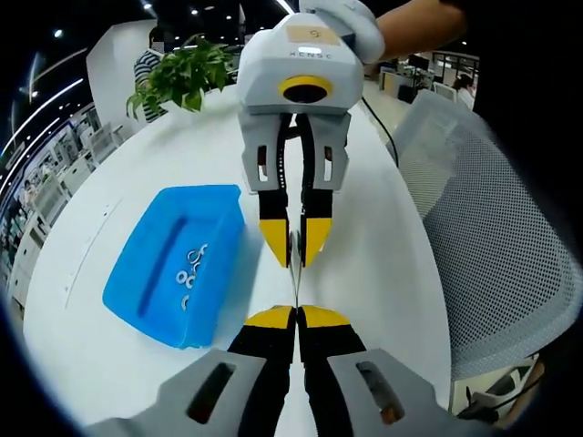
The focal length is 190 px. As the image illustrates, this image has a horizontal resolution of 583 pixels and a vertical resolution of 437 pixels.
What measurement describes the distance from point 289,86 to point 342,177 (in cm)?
8.4

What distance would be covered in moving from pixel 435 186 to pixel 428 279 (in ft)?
0.670

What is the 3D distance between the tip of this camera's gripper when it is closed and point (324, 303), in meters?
0.053

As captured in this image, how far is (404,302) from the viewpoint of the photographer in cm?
15.2

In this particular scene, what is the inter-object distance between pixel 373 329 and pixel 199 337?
0.146m

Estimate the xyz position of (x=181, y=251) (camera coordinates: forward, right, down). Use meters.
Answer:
(0.203, -0.139, 0.039)

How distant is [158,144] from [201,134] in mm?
188

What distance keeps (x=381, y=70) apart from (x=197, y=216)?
245.09 inches

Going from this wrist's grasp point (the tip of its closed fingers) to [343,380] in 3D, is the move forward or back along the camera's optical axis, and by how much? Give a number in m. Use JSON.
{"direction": "back", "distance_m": 0.074}

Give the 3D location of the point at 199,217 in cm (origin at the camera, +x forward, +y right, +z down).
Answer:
(23.5, -12.8, -0.3)

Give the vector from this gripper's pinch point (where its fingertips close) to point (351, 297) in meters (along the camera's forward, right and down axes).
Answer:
(0.047, 0.048, 0.013)

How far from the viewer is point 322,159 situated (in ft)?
0.453

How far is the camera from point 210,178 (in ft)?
1.005

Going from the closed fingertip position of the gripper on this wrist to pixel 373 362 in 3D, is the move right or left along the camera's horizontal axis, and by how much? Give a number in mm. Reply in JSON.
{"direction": "right", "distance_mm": 23}

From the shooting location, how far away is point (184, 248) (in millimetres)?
206

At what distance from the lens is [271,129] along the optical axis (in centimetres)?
13.0

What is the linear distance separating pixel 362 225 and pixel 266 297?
0.135 metres

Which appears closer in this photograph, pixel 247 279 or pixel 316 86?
pixel 316 86

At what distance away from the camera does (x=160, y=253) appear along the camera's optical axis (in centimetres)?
19.8

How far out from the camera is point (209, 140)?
42.9 cm

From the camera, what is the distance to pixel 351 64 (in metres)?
0.064

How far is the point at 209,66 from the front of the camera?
0.412 m

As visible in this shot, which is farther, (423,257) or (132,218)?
(132,218)

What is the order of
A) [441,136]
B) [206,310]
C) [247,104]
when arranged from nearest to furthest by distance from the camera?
[247,104] → [206,310] → [441,136]

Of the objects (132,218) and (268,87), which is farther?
(132,218)

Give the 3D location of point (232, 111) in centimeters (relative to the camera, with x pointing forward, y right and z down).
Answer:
(61.6, -23.8, -40.7)

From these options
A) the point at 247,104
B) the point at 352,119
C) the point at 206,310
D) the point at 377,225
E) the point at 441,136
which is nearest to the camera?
the point at 247,104
